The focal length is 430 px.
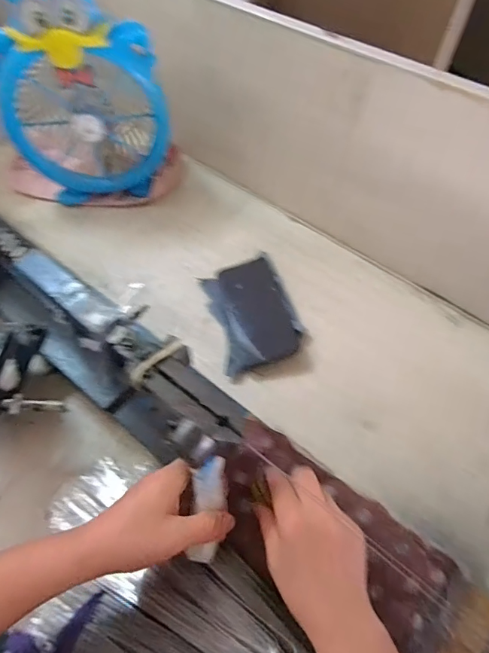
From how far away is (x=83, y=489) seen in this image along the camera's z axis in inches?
18.74

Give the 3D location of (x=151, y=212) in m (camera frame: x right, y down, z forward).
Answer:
(-0.151, -0.186, 0.695)

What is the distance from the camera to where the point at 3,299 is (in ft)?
1.90

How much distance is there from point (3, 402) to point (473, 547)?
1.665 ft

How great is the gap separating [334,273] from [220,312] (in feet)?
0.60

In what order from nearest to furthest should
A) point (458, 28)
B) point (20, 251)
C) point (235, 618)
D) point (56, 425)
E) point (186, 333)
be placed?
point (235, 618) < point (20, 251) < point (56, 425) < point (186, 333) < point (458, 28)

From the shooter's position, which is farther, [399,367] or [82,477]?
[399,367]

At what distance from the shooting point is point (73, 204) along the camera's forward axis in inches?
27.45

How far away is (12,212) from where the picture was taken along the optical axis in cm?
69.2

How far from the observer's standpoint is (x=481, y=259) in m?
0.70

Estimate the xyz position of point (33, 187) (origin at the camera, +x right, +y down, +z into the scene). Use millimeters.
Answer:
(-350, -232, 711)

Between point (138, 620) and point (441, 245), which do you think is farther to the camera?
point (441, 245)

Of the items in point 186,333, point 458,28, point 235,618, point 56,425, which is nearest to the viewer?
point 235,618

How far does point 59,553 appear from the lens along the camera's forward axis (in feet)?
1.06

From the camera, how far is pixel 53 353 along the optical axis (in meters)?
0.52

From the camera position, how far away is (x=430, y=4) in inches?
57.95

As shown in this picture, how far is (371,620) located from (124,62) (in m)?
0.66

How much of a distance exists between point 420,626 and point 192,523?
210 millimetres

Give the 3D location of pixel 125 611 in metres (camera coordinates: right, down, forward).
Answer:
(-0.110, 0.262, 0.406)

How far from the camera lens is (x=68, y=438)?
517mm

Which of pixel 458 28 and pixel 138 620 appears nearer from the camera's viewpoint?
pixel 138 620

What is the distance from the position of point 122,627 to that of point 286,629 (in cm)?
14.8

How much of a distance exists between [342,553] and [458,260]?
56.1cm
